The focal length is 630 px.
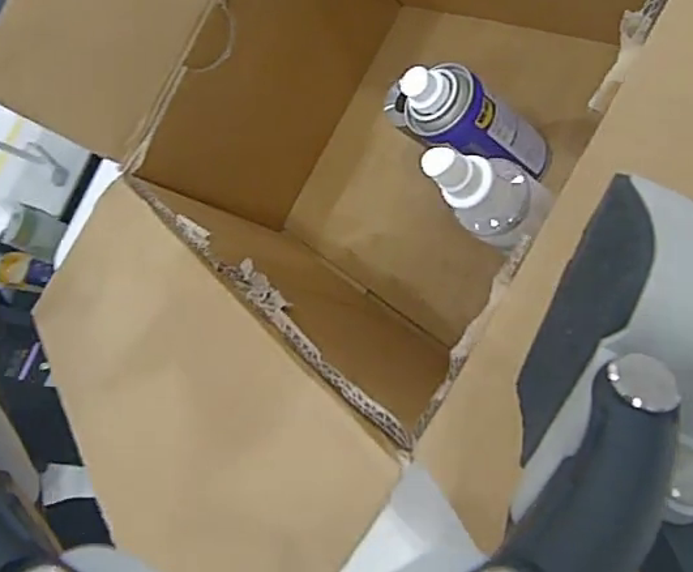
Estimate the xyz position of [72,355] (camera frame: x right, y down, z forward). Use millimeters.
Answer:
(-169, 46, 389)

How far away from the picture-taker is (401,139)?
1.558 ft

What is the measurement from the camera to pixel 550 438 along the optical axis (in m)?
0.085

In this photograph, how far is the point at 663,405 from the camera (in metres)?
0.076

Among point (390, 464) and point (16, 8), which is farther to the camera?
point (16, 8)

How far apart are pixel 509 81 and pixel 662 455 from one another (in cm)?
38.8

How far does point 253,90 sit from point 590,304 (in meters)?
0.415

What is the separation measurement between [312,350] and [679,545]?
21.7cm

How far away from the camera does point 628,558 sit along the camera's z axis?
0.073 m

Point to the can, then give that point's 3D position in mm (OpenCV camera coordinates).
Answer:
(463, 111), at (59, -87, 329)

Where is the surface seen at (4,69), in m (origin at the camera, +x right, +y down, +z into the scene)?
(-0.235, -0.138, 0.394)

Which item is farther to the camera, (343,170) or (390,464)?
(343,170)

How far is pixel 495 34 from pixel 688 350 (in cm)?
40.8

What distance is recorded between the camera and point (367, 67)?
1.705ft

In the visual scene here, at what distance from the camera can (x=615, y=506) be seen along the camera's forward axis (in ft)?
0.241

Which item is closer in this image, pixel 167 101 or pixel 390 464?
pixel 390 464

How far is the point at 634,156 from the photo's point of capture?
198mm

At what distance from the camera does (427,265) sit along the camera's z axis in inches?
17.29
